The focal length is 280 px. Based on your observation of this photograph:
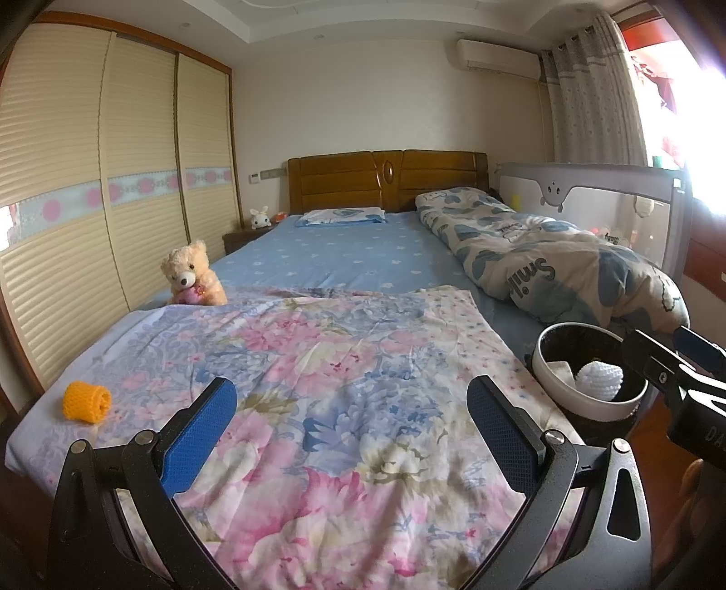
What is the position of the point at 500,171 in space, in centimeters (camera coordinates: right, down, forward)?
(122.9, -103.2, 188.2)

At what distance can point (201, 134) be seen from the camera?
1.836 metres

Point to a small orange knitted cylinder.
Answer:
(86, 402)

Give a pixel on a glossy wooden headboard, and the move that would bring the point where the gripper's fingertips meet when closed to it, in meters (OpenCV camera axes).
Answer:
[386,179], offset (0.312, -1.041, 2.094)

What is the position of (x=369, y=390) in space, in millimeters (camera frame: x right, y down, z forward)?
(24, 111, 325)

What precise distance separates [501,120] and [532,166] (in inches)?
36.78

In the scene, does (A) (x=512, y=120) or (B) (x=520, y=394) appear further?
(A) (x=512, y=120)

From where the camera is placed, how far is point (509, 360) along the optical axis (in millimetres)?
339

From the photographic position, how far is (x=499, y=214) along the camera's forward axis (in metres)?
1.368

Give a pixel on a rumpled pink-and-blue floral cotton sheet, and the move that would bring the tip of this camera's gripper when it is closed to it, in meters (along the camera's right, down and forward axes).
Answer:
[345, 372], offset (-0.005, 0.064, 0.232)

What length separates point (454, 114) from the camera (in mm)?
1942

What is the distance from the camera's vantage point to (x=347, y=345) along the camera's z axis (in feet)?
1.393

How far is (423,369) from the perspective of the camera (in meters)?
0.352

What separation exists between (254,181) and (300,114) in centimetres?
78.7

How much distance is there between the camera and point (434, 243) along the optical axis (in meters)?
1.318

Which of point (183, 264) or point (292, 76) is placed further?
point (292, 76)

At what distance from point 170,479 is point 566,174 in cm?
163.5

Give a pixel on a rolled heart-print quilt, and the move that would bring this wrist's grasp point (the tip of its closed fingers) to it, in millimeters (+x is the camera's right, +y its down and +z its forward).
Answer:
(545, 254), offset (452, -135, 397)

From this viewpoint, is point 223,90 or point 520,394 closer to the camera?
point 520,394

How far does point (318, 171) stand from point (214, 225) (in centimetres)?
103.3

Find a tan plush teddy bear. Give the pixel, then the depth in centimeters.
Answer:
[193,275], 62.3 centimeters

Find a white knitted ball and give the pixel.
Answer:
[599, 381]

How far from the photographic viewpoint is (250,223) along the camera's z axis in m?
2.542
